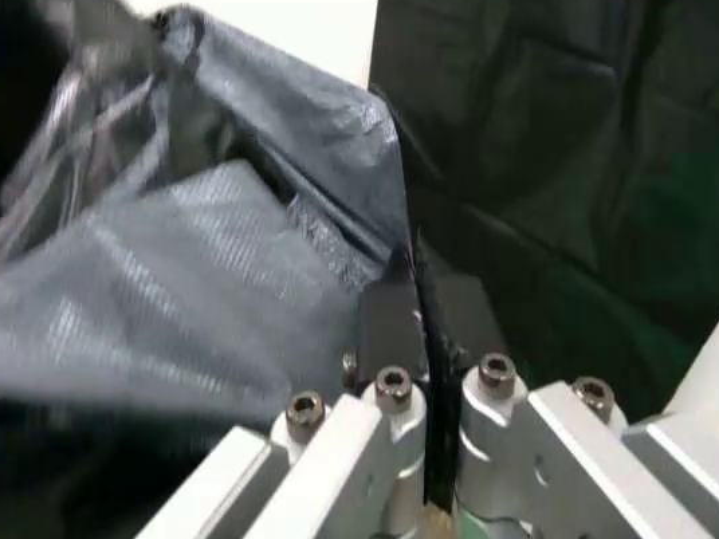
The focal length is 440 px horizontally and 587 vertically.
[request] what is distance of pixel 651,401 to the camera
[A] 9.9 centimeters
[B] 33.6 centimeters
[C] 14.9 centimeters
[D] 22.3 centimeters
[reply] B
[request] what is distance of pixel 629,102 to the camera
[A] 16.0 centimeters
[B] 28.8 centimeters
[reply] B
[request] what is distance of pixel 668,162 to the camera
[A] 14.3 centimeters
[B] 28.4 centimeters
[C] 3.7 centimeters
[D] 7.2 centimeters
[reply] B
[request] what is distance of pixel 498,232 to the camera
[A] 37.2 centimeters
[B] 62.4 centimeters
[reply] A
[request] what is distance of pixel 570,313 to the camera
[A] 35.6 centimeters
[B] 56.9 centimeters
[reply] A
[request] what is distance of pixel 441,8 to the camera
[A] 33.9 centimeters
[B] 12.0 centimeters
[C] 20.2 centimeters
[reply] A
